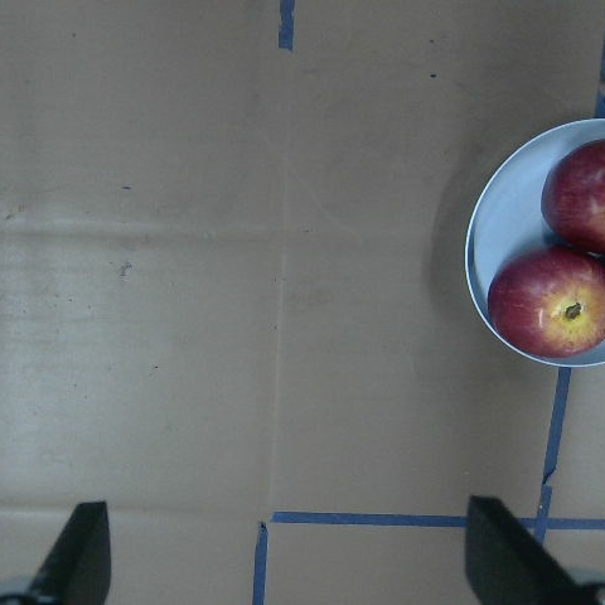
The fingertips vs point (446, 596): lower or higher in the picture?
In the picture, the fingertips appear higher than point (446, 596).

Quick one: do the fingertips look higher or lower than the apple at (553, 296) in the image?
The fingertips are lower in the image.

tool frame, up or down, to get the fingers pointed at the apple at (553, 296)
The gripper should go up.

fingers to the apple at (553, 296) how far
Looks like 30.6 centimeters.

